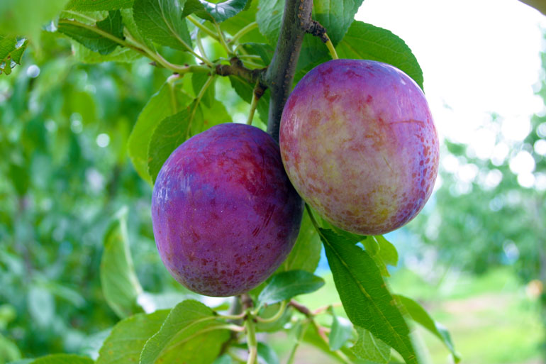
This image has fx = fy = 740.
Q1. distance camera the green leaf at (120, 270)
In metres, please.
A1. 0.375 metres.

Q2. For this image, is the plum stem at (254, 101) less than 0.4 metres away from the camera? Reply YES or NO.
A2. YES.

Q3. Can you tell how far the yellow-green plum at (359, 145) is from the camera (metres)?
A3. 0.210 metres.

Q4. The spot at (373, 101) is less than 0.45 metres from camera, true? Reply YES or NO.
A4. YES.

